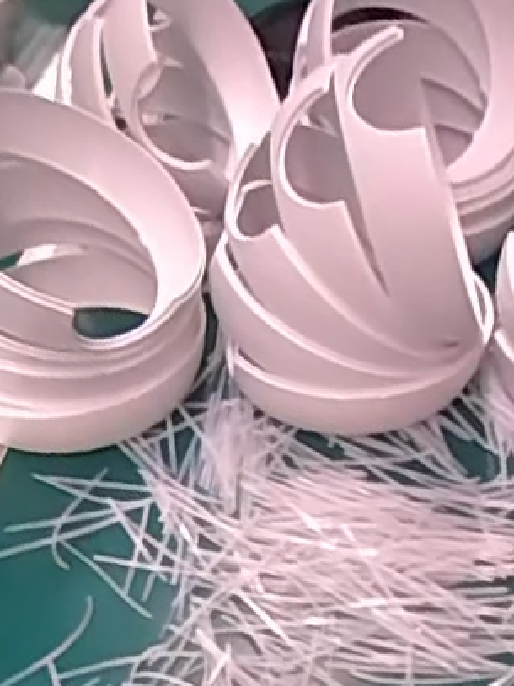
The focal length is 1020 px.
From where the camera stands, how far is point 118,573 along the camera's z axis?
371 mm

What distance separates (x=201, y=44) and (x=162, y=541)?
0.904 ft

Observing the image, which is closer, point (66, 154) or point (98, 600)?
point (98, 600)

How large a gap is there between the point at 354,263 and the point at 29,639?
0.578ft

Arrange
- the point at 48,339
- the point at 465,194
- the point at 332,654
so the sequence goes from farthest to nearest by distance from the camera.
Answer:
the point at 465,194 → the point at 48,339 → the point at 332,654

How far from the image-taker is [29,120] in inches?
17.00

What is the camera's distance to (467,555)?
369 mm

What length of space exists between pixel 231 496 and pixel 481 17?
278mm

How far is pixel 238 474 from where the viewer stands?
1.330ft

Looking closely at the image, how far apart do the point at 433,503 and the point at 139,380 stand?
12.5 cm

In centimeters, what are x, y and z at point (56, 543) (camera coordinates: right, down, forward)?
(-7.7, 7.7, 38.4)

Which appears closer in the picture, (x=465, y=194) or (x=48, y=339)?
(x=48, y=339)

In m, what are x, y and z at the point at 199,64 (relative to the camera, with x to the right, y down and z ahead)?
(-0.031, -0.142, 0.566)

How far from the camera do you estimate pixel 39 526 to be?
0.393m

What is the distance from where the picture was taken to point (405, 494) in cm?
39.6

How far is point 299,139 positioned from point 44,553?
0.679 ft

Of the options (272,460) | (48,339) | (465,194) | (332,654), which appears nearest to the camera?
(332,654)

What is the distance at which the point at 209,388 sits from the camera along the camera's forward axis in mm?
455

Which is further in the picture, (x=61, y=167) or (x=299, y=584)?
(x=61, y=167)

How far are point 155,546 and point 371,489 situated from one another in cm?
8.7

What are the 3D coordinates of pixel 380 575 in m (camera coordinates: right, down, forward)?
(0.044, 0.084, 0.361)

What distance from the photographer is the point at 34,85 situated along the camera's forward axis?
73.2 centimetres

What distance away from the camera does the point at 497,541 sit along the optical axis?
1.227ft
